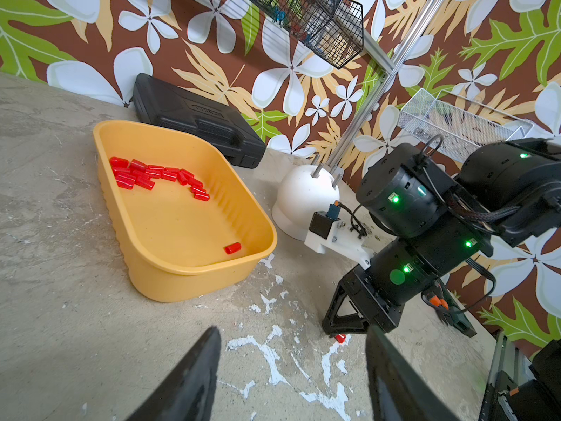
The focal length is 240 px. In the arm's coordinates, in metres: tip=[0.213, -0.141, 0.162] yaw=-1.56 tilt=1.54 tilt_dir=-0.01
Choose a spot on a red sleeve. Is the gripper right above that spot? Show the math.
Red sleeve: pixel (340, 338)
Where the gripper would land: below the image
Error right in the image ≈ 0.157 m
Error up in the image ≈ 0.139 m
Image right, in the arm's axes = (cos(yaw), sin(yaw)) = (cos(-1.56), sin(-1.56)) = (0.011, -1.000)
Image up, in the arm's axes = (-sin(yaw), cos(yaw)) = (1.000, 0.011)
Move = error right × image right + error up × image up = 0.157 × (0.011, -1.000) + 0.139 × (1.000, 0.011) = (0.141, -0.155) m
Goal = tip + move = (0.213, -0.141) + (0.141, -0.155) = (0.354, -0.296) m
Distance to move = √(0.141² + (-0.155)²) = 0.210 m
Lined up (within 0.02 m)? 0.210 ≥ 0.02, so no
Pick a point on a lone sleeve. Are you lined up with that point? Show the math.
Lone sleeve: pixel (232, 248)
Where the gripper would land: below the image
Error right in the image ≈ -0.019 m
Error up in the image ≈ 0.199 m
Image right, in the arm's axes = (cos(yaw), sin(yaw)) = (cos(-1.56), sin(-1.56)) = (0.011, -1.000)
Image up, in the arm's axes = (-sin(yaw), cos(yaw)) = (1.000, 0.011)
Move = error right × image right + error up × image up = -0.019 × (0.011, -1.000) + 0.199 × (1.000, 0.011) = (0.199, 0.021) m
Goal = tip + move = (0.213, -0.141) + (0.199, 0.021) = (0.412, -0.120) m
Distance to move = √(0.199² + 0.021²) = 0.200 m
Lined up (within 0.02 m)? 0.200 ≥ 0.02, so no
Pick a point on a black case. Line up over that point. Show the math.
Black case: pixel (194, 117)
Where the gripper would land: below the image
Error right in the image ≈ -0.172 m
Error up in the image ≈ 0.407 m
Image right, in the arm's axes = (cos(yaw), sin(yaw)) = (cos(-1.56), sin(-1.56)) = (0.011, -1.000)
Image up, in the arm's axes = (-sin(yaw), cos(yaw)) = (1.000, 0.011)
Move = error right × image right + error up × image up = -0.172 × (0.011, -1.000) + 0.407 × (1.000, 0.011) = (0.405, 0.176) m
Goal = tip + move = (0.213, -0.141) + (0.405, 0.176) = (0.618, 0.035) m
Distance to move = √(0.405² + 0.176²) = 0.442 m
Lined up already (within 0.02 m)? 0.442 ≥ 0.02, so no
